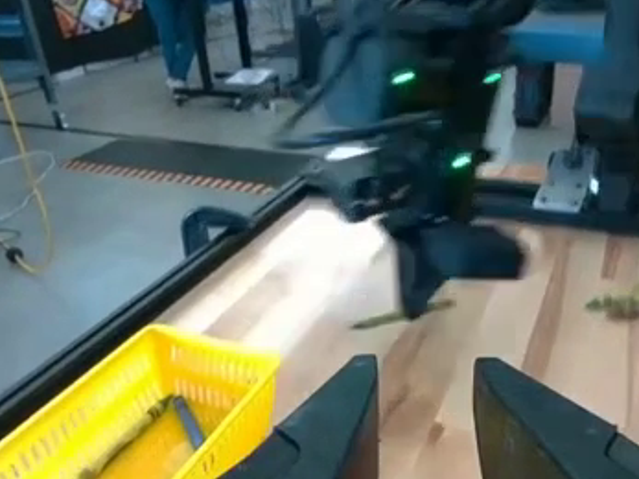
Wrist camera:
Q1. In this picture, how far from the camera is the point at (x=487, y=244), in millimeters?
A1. About 371 millimeters

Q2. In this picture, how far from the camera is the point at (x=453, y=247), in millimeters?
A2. About 374 millimeters

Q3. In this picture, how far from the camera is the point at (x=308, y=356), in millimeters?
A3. About 471 millimeters

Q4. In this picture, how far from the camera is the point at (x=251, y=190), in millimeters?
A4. About 3042 millimeters

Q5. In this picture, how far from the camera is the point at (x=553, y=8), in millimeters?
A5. About 1035 millimeters

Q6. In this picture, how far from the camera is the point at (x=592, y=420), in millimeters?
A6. About 74 millimeters

